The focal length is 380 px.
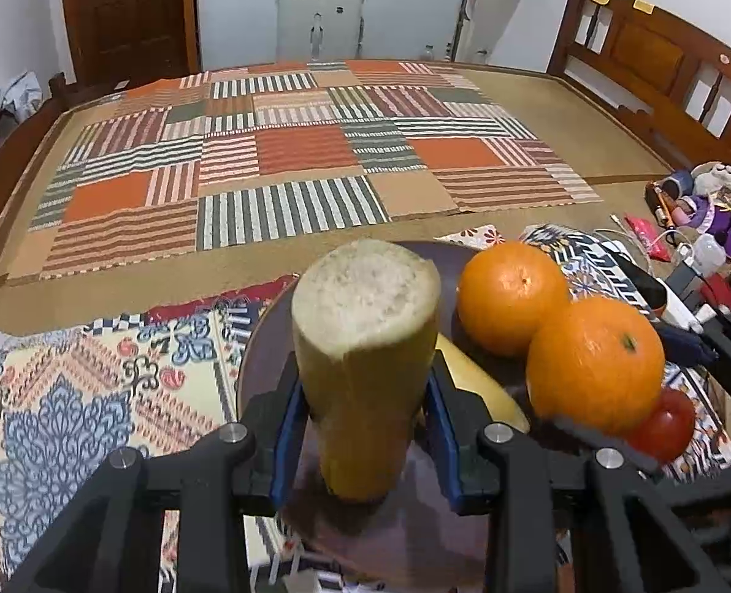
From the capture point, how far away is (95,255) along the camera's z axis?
18.55 inches

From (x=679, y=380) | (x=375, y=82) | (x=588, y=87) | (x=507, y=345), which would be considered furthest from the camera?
(x=588, y=87)

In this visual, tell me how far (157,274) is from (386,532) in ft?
1.497

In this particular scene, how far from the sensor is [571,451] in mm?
123

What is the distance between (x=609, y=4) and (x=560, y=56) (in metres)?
0.361

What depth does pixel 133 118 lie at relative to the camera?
741mm

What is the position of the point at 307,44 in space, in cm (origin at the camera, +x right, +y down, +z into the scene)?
(-25.3, -107.1, 133.7)

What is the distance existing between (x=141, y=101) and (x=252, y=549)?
1080 millimetres

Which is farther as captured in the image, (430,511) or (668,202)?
(668,202)

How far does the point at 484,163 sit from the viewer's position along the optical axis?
70.6 centimetres

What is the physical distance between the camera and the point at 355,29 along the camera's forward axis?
1.309 meters

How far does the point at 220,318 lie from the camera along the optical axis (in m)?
0.223

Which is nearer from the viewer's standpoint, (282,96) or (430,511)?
(430,511)

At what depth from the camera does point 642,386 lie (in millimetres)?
115

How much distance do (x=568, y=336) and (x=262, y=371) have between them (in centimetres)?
13.9

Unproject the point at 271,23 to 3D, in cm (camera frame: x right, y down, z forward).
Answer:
(-47.9, -135.7, 148.5)

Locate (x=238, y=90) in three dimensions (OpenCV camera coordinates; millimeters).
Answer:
(-339, -534, 844)

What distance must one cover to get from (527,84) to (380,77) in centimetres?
60.7

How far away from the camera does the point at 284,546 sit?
0.145 metres

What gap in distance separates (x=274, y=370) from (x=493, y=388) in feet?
0.342

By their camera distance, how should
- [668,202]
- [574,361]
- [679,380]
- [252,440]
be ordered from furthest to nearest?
1. [668,202]
2. [679,380]
3. [574,361]
4. [252,440]

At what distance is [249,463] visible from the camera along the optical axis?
7.4cm

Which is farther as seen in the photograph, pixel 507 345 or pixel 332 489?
pixel 507 345
